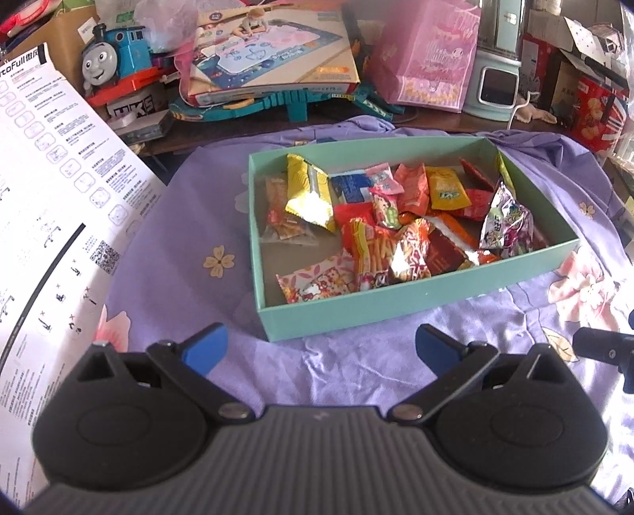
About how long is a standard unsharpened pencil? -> About 19 cm
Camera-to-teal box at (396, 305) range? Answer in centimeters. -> 25.3 centimetres
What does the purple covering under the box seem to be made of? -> Fabric
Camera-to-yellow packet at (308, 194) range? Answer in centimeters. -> 32.5 centimetres
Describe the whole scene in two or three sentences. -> An open, shallow green box holding brightly wrapped snacks rests on a wrinkled purple cloth with a floral pattern. A printed white sheet with a QR code lies on the left, and the dark gripper fills the bottom of the view. Behind the cloth is a cluttered area with a blue toy train with a face, a pink bag and assorted boxes.
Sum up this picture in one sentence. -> A black gripper faces an open green box of colourful wrapped snacks sitting on a purple floral cloth, with toys and clutter behind it.
